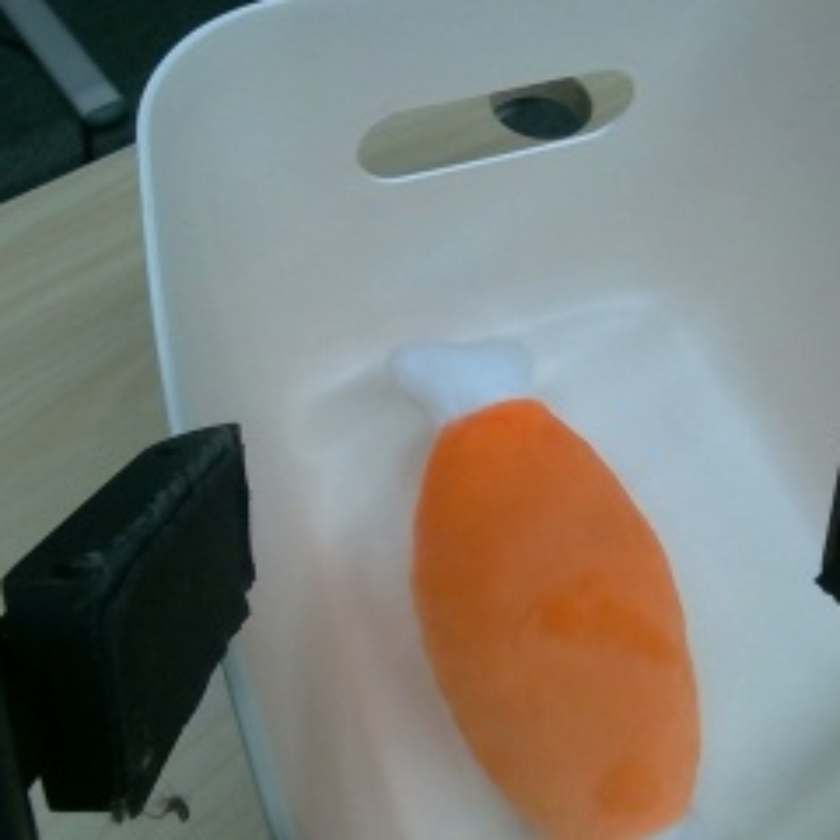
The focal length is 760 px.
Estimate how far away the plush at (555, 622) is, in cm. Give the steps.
Real size ~ 7.3 cm
Edges: (429, 654), (677, 592)
Size in the image = sqrt((677 - 429)**2 + (654 - 592)**2) = 256 px
Distance from the camera = focal length * real size / size in the image = 760 * 7.3 / 256 = 21.7 cm
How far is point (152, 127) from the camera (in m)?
0.15
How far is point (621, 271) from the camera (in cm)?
29.3
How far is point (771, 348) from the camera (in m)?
0.28
